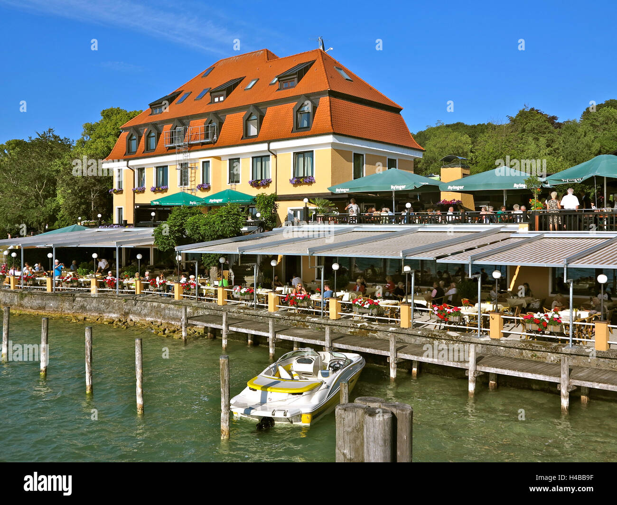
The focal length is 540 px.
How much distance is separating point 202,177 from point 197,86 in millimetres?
10365

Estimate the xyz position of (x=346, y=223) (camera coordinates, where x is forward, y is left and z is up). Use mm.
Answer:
(27109, -1913, 1473)

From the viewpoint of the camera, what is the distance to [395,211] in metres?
30.7

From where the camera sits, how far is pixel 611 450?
11.6 metres

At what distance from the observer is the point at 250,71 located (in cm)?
4031

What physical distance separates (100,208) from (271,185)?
24051 mm

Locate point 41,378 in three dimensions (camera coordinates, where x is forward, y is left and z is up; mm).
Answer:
(18312, 9044, -4253)

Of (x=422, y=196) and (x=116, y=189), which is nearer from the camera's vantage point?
(x=422, y=196)

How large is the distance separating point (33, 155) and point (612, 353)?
5767 centimetres

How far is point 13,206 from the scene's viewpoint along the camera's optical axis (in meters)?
53.7

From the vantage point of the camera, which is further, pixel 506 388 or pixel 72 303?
pixel 72 303

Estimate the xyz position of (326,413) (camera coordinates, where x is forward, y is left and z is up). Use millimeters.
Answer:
(14055, -474, -4176)

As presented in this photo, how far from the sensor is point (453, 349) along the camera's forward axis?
16.5 meters

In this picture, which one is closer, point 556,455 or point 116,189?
point 556,455

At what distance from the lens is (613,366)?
551 inches

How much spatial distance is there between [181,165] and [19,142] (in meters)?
48.3

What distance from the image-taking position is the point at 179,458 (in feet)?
39.4

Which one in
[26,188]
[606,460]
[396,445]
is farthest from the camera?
[26,188]

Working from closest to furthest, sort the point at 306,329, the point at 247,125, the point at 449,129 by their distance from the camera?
the point at 306,329 < the point at 247,125 < the point at 449,129

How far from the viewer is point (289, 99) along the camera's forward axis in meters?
33.8

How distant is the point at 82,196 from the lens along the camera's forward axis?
49.1 meters

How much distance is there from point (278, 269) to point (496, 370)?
16.0 meters
